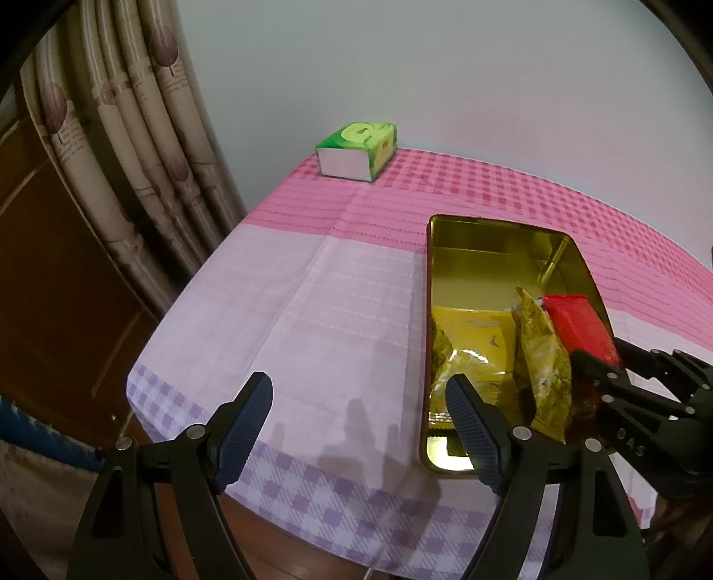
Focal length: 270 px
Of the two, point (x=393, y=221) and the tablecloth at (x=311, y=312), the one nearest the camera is the tablecloth at (x=311, y=312).
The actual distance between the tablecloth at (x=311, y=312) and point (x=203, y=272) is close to 17.3 cm.
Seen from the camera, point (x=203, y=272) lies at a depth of 32.0 cm.
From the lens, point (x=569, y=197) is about 36.5 cm away.
